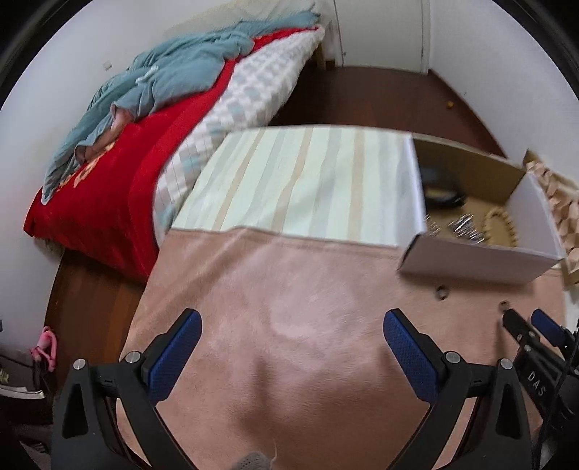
How much distance separates the camera from the spot at pixel (388, 85)? No need to be exact. 122 cm.
Estimate the distance between the camera and the spot at pixel (175, 402). No need to be exact. 16 cm.
Estimate the distance between the camera and the spot at pixel (427, 293). No need to be exact. 17 cm.
For this image, determine the depth of the spot at pixel (305, 117). No need to be exact. 109 cm.
Camera distance of the spot at pixel (208, 290)? No need to be exact. 21 cm.
Depth reading at the spot at pixel (337, 174)? No need to be exact. 25 cm.
